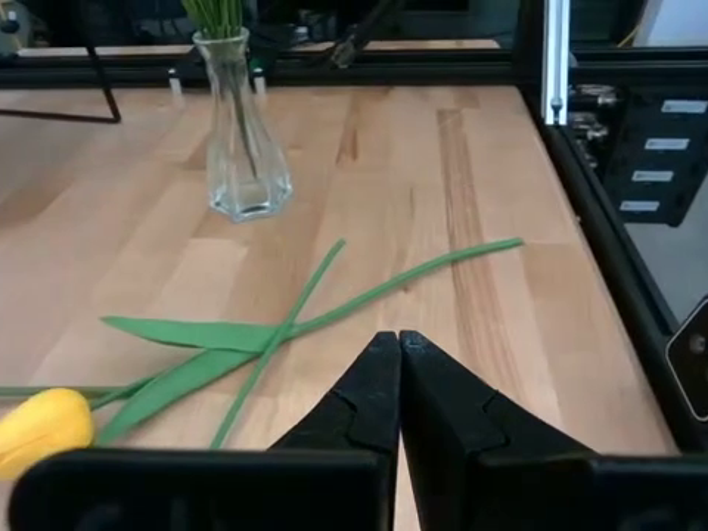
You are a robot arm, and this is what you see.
**What depth does the camera see the small panels at (x=665, y=145) at? (in cm) No need to be exact. Answer in JSON.**
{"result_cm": 58}

**How far off is the spot at pixel (x=339, y=25) from whoever took this picture? (in cm) No need to be exact. Answer in JSON.**
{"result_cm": 84}

**I want to know how far the spot at pixel (x=59, y=213) is from the camera. (in cm) No need to be exact. Answer in JSON.**
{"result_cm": 38}

**Pick the nearer of the spot at pixel (x=634, y=201) and the spot at pixel (x=493, y=99). Answer in JSON.**
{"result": "spot at pixel (x=493, y=99)"}

**Work out how far the spot at pixel (x=488, y=275) is from the camera's viewpoint. (in cm) No need to be exact. Answer in JSON.**
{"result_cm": 31}

